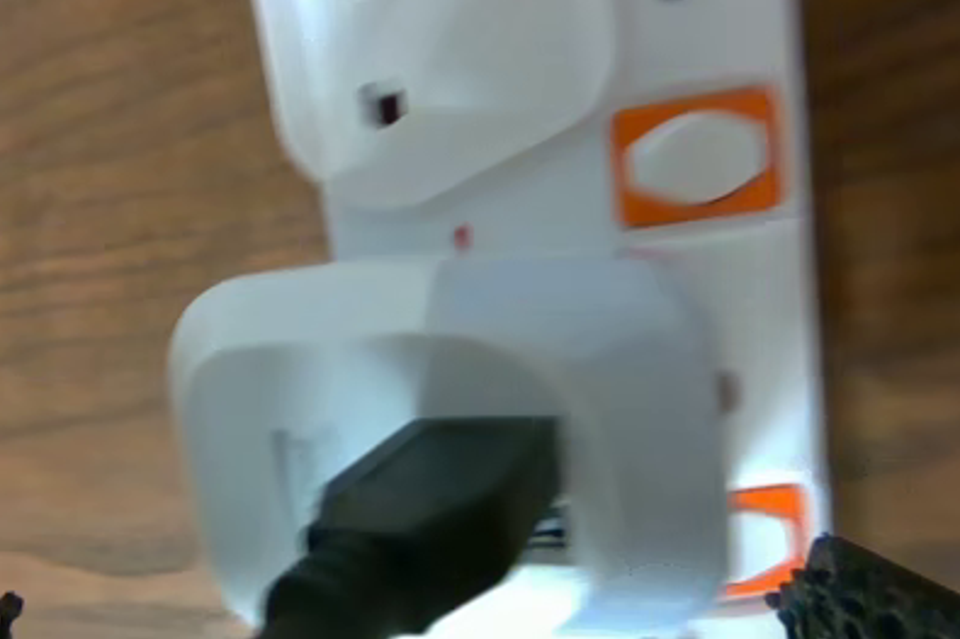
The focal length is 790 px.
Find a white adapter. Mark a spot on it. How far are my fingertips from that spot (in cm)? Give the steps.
Where the fingertips would meet: at (367, 633), depth ≈ 9.5 cm
White adapter: at (531, 59), depth ≈ 10.0 cm
Ahead = object depth - fingertip depth = 10.0 - 9.5 = 0.5 cm
Right of the fingertips ≈ 2.1 cm
Down from the fingertips ≈ -7.1 cm
Total distance = sqrt(ahead^2 + right^2 + down^2) = sqrt(0.5^2 + 2.1^2 + (-7.1)^2) = 7.4 cm
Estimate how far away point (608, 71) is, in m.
0.10
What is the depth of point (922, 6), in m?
0.11
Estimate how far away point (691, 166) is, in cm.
10.1
